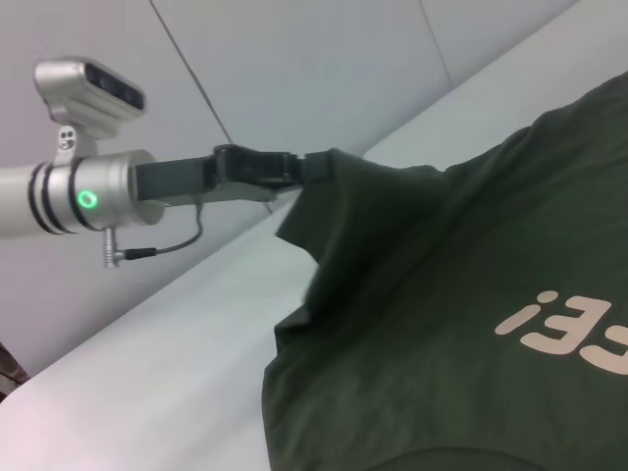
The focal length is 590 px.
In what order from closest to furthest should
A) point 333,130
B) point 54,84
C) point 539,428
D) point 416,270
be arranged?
point 539,428 → point 54,84 → point 416,270 → point 333,130

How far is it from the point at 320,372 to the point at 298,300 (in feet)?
0.490

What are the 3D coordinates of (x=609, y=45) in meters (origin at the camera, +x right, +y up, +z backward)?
(0.387, 0.257, -0.801)

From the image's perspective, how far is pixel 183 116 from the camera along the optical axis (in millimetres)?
824

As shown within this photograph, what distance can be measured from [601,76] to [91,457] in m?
0.689

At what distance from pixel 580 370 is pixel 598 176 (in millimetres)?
240

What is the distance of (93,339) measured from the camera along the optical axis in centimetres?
79.3

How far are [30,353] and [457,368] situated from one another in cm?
62.5

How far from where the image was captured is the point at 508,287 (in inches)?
16.82

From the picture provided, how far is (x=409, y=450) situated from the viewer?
334mm

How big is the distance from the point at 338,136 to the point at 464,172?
348mm

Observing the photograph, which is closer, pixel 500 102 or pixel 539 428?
pixel 539 428

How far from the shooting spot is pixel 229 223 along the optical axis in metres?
0.879

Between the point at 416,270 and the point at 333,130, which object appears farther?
the point at 333,130

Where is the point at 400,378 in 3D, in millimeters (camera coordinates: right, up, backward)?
(54, -93, -395)

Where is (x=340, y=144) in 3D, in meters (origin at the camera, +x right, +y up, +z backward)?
(0.034, 0.147, -0.939)

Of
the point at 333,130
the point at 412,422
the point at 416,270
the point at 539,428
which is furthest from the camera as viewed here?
the point at 333,130

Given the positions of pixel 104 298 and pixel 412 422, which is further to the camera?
pixel 104 298

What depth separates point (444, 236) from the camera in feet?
1.761

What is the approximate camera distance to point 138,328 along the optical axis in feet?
2.435

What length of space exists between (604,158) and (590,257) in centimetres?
15.8

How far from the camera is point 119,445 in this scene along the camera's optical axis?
51.5 cm

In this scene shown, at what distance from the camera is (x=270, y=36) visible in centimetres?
85.8
